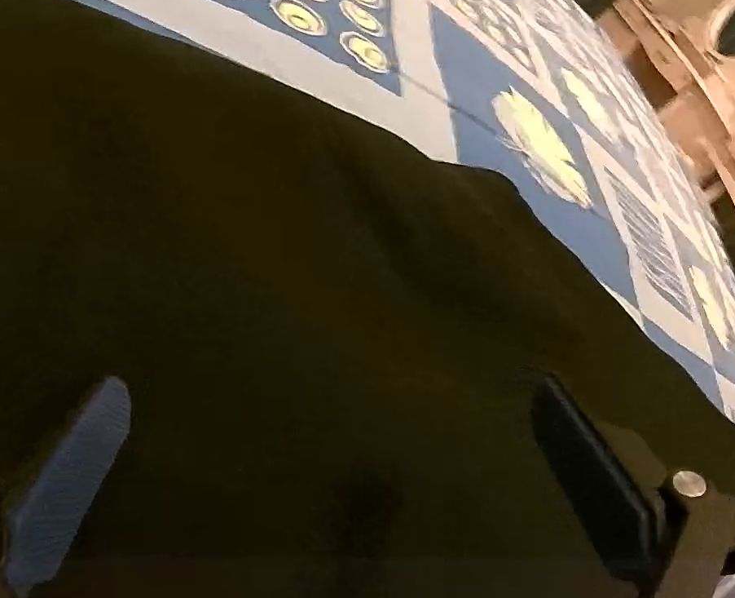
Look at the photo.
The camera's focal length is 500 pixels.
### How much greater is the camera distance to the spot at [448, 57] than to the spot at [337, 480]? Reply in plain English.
Roughly 9.5 inches.

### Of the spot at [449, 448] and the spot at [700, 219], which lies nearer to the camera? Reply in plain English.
The spot at [449, 448] is in front.

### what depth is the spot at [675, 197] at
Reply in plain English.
About 30.5 inches.

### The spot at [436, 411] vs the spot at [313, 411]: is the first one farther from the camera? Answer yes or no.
Yes.

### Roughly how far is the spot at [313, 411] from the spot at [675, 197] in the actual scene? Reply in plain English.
Close to 35.1 inches.

